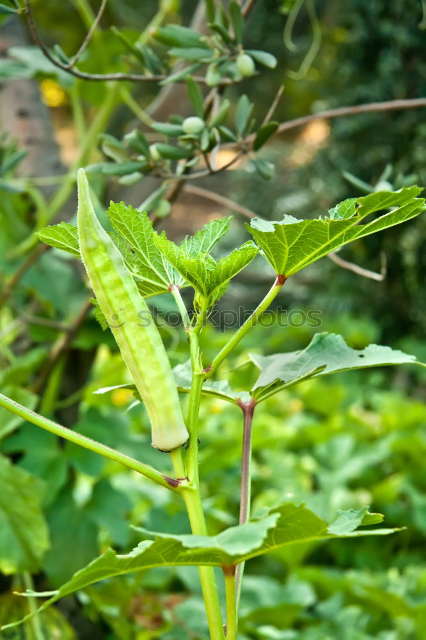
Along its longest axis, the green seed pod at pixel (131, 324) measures 0.145m.
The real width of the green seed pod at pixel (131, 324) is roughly 0.020m.
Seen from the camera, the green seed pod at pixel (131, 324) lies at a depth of 0.502m.
